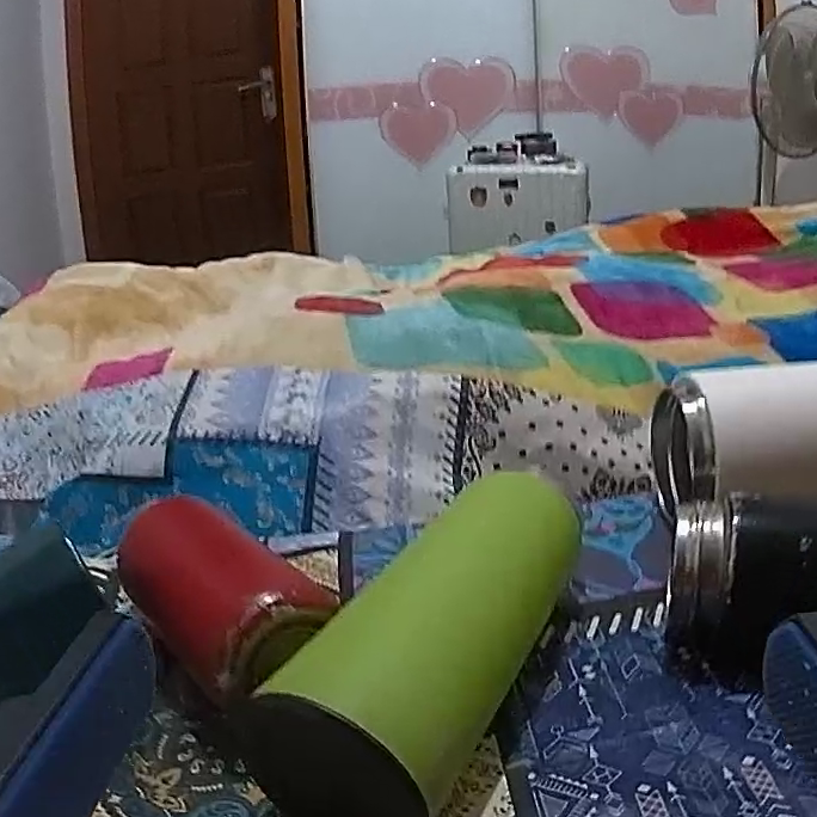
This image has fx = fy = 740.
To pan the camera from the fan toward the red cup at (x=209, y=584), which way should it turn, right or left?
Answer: left
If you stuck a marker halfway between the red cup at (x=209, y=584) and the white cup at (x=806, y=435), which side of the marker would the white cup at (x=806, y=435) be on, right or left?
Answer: right
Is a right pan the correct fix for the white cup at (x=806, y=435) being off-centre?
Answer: yes
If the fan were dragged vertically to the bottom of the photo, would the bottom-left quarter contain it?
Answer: no
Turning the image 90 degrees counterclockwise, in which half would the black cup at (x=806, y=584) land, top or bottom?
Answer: top
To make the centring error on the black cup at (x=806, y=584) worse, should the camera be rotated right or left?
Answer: left
